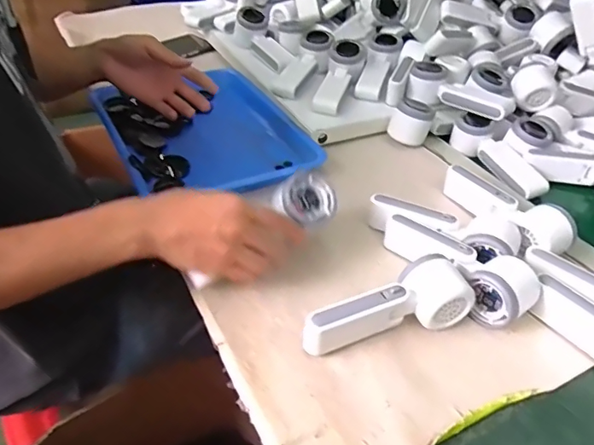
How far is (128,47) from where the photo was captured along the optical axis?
0.643 meters

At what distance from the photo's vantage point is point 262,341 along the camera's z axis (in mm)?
463

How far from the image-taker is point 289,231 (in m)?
0.498

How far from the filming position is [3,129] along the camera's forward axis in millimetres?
472

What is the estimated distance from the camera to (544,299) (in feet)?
1.597

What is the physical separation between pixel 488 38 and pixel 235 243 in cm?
65.6

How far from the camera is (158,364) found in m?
0.706

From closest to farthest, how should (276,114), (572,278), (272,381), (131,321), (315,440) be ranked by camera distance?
(315,440), (272,381), (572,278), (131,321), (276,114)

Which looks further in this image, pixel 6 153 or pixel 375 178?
pixel 375 178

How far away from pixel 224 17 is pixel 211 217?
65.4 cm

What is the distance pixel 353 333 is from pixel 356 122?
38.5cm

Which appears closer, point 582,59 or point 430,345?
point 430,345

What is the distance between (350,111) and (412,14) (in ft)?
0.928

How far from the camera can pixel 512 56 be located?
84.2cm

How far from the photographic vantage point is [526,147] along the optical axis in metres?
0.707

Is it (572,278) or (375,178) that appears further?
(375,178)

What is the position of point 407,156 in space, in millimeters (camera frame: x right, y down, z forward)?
(162, -97, 720)

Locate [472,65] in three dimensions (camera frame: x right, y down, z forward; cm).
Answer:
(28.5, -25.6, 79.9)

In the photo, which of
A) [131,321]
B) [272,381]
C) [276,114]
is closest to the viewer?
[272,381]

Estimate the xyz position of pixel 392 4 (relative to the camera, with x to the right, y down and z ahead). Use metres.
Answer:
(0.168, -0.385, 0.869)

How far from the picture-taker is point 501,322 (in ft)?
1.535

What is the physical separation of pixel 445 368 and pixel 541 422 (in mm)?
85

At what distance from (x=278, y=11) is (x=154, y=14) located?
35.3cm
